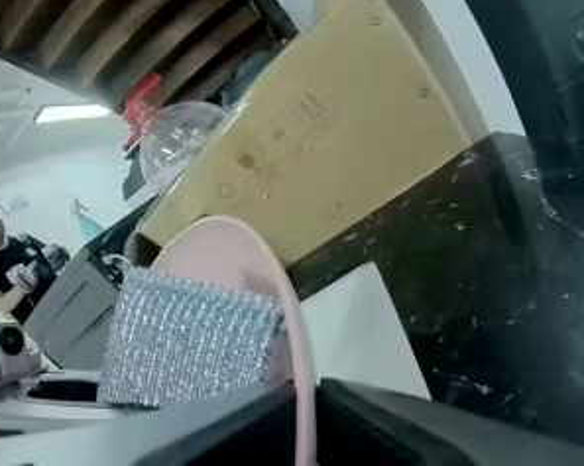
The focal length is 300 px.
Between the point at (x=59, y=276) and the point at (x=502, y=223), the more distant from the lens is the point at (x=59, y=276).
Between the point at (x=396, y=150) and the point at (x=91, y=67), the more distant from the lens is the point at (x=91, y=67).
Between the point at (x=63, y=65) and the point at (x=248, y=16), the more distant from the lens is the point at (x=248, y=16).
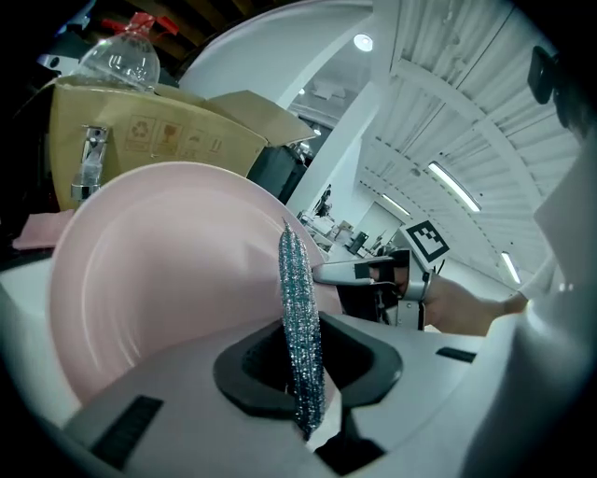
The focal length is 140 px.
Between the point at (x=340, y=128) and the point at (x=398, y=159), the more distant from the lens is the point at (x=398, y=159).
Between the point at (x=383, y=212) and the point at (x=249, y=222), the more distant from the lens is the point at (x=383, y=212).
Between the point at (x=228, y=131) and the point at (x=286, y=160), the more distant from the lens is the point at (x=286, y=160).
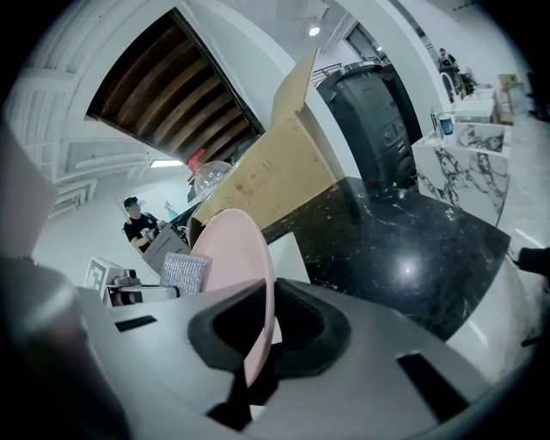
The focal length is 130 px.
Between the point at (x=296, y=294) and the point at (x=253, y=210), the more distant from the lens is the point at (x=253, y=210).
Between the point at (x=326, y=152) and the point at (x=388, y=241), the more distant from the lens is the point at (x=326, y=152).
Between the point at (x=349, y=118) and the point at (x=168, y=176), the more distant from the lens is the point at (x=168, y=176).
